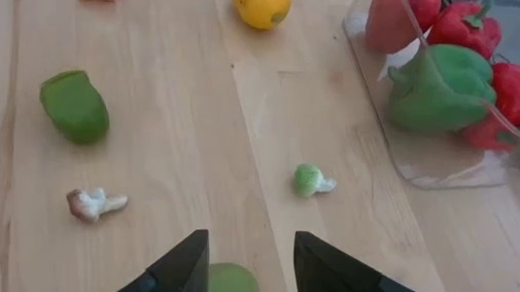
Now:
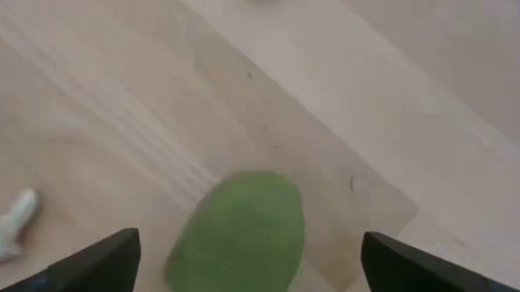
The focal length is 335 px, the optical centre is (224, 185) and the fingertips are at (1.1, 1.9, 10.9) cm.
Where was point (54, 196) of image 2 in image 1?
[132, 208]
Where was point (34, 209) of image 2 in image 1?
[121, 206]
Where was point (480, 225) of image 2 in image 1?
out of view
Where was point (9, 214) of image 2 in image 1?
[110, 200]
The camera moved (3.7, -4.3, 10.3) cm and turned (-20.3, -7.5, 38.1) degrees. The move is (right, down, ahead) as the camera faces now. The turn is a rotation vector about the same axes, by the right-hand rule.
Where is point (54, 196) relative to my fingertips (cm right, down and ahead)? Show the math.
Same point in image 1: (132, 208)
Lens distortion: small
With the camera's turn undone = (132, 208) rotated by (20.3, 7.5, -38.1) degrees = (169, 135)
Shift in x = 169 - 54 = 115 px
Pixels from centre = 169 - 224 = -55 px
Depth = (focal length * move right - pixels from centre * move ahead) / shift = (335 * 3.7 - (-55) * 10.3) / 115 = (1239.5 - (-566.5)) / 115 = 1806 / 115 = 15.7 cm
Right of the camera ~ -8.1 cm
Down from the camera ~ 0.6 cm
Offset = (right, down, depth) - fingertips = (-8.1, 0.6, 15.7) - (1.1, 1.9, 10.9) = (-9.2, -1.3, 4.8) cm
Would the fingertips close on that exact spot? no
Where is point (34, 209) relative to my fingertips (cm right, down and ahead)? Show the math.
Same point in image 1: (121, 206)
Lens distortion: small
With the camera's turn undone = (121, 206) rotated by (20.3, 7.5, -38.1) degrees = (160, 140)
Shift in x = 160 - 34 = 126 px
Pixels from centre = 160 - 224 = -64 px
Depth = (focal length * move right - pixels from centre * move ahead) / shift = (335 * 3.7 - (-64) * 10.3) / 126 = (1239.5 - (-659.2)) / 126 = 1898.7 / 126 = 15.1 cm
Right of the camera = (x - centre x) * depth / focal length = (34 - 224) * 15.1 / 335 = -8.6 cm
Down from the camera = (y - centre y) * depth / focal length = (209 - 185) * 15.1 / 335 = 1.1 cm
Offset = (right, down, depth) - fingertips = (-8.6, 1.1, 15.1) - (1.1, 1.9, 10.9) = (-9.7, -0.8, 4.2) cm
Would the fingertips close on that exact spot? no
